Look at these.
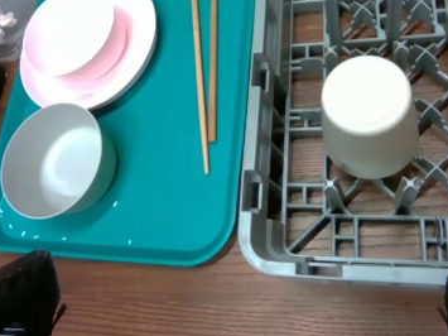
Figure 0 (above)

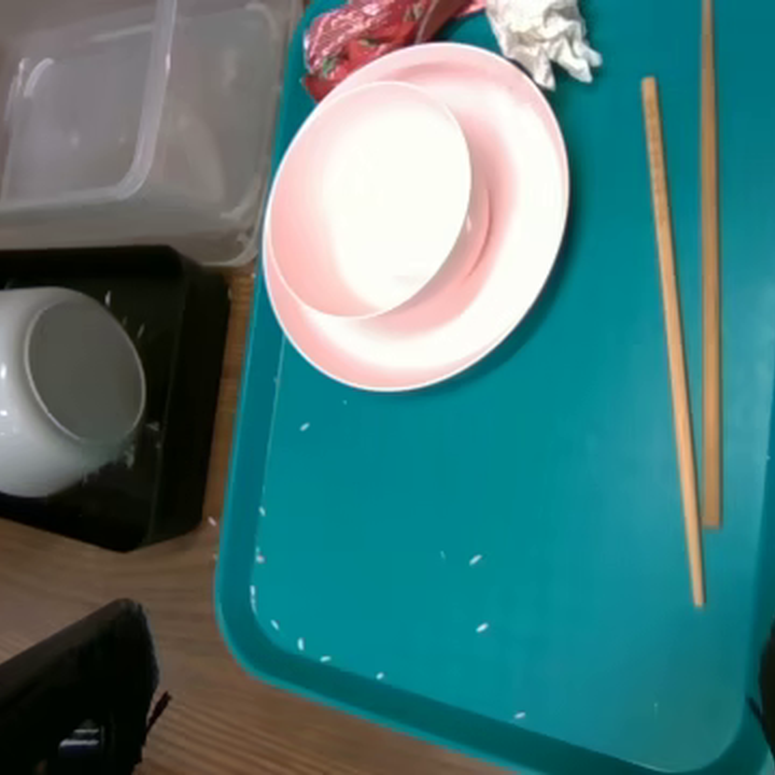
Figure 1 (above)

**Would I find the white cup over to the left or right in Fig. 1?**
Left.

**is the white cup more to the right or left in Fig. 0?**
Right.

